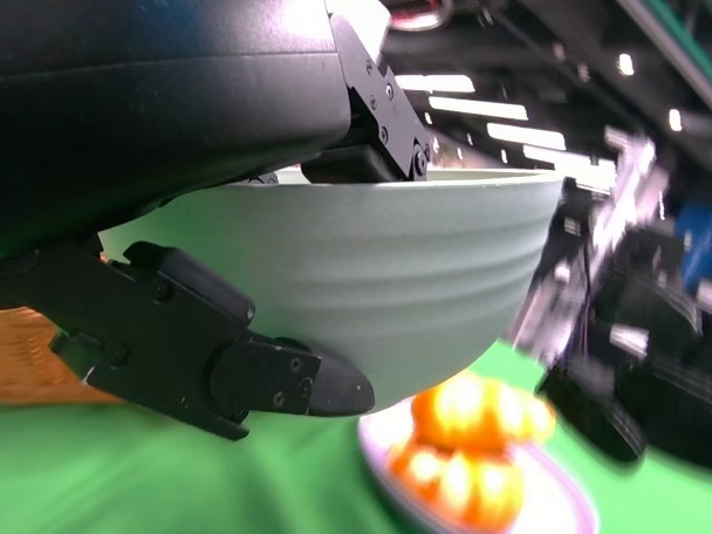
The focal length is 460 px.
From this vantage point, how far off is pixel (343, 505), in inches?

12.5 in

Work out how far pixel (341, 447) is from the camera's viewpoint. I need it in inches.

15.0 in

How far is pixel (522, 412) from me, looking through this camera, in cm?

33.3 cm

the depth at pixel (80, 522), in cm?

23.8 cm

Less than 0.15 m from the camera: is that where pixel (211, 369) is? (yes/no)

yes

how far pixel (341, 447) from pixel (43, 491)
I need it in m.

0.207 m

